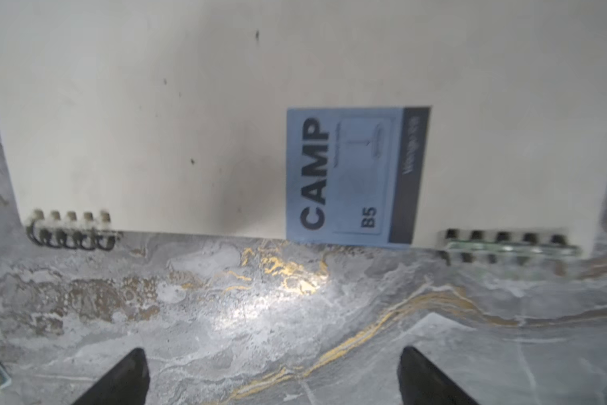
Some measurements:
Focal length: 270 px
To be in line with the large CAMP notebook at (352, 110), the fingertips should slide 3 cm right.
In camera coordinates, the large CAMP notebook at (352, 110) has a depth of 12 cm.
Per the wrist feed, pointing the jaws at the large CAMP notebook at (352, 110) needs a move up.
